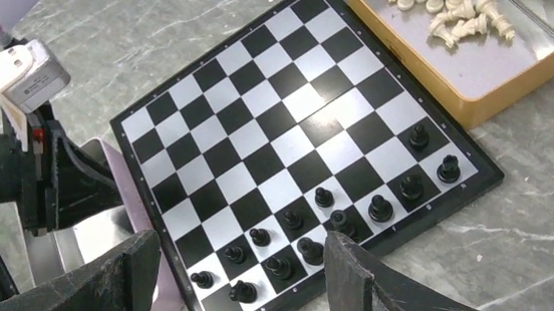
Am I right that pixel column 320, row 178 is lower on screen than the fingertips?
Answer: No.
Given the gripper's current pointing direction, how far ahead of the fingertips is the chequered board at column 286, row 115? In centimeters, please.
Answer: Around 24.0 centimeters to go.
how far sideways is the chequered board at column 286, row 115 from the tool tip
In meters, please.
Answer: It comes to 0.032 meters to the right.
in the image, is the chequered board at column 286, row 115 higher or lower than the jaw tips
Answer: In the image, the chequered board at column 286, row 115 appears higher than the jaw tips.
